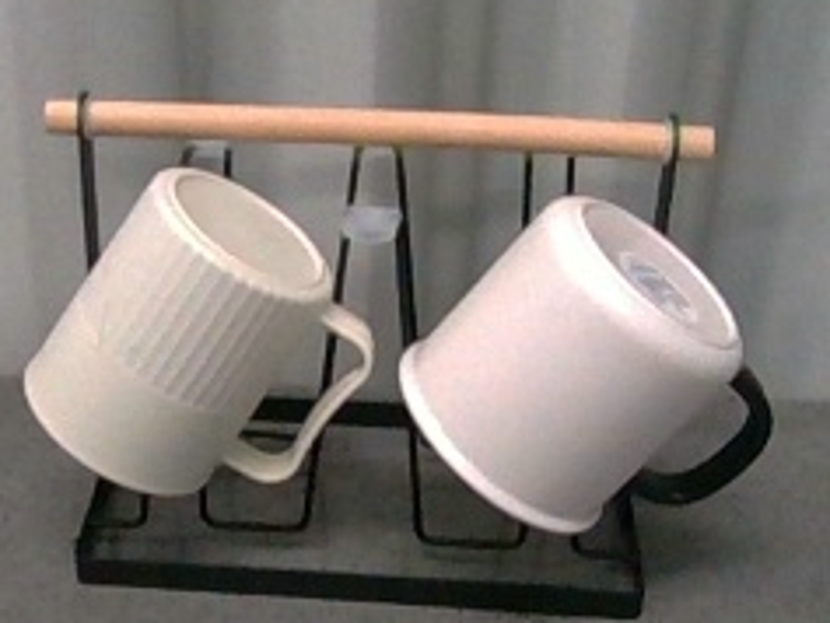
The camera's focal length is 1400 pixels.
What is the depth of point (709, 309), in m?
0.485
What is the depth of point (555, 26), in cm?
63.3
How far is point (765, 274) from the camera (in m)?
0.691
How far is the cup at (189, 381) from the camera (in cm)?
50.9
